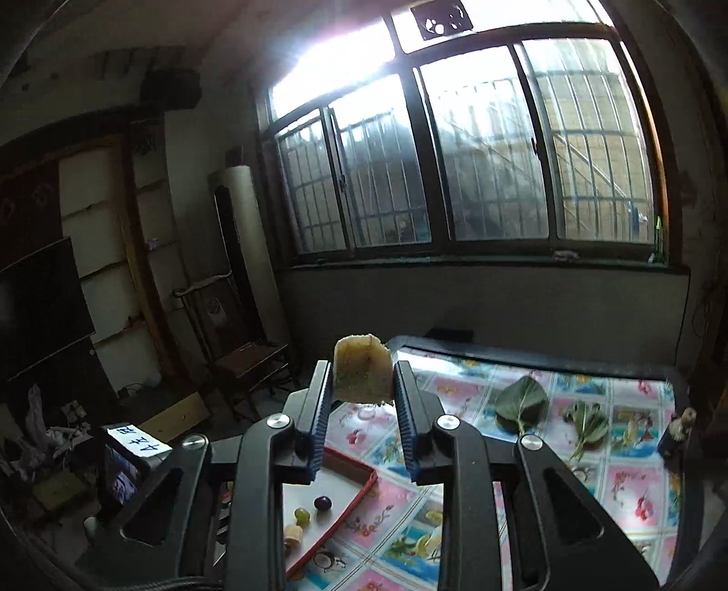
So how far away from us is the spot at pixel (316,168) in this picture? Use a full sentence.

As far as I can tell, the spot at pixel (316,168) is 1.95 m from the camera.

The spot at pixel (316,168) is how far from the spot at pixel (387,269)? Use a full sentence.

The spot at pixel (316,168) lies at a distance from the spot at pixel (387,269) of about 1.03 m.

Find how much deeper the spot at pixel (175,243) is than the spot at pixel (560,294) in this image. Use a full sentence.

Relative to the camera, the spot at pixel (175,243) is deeper than the spot at pixel (560,294) by 0.68 m.

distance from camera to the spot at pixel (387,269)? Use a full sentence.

In camera coordinates, the spot at pixel (387,269) has a depth of 1.58 m.

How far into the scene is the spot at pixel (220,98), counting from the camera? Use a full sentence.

From the lens, the spot at pixel (220,98) is about 1.74 m away.

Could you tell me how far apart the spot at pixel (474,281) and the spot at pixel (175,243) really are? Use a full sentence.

A string stretched from the spot at pixel (474,281) to the spot at pixel (175,243) would measure 1.99 m.

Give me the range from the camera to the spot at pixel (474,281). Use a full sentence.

The photo places the spot at pixel (474,281) at a depth of 1.29 m.

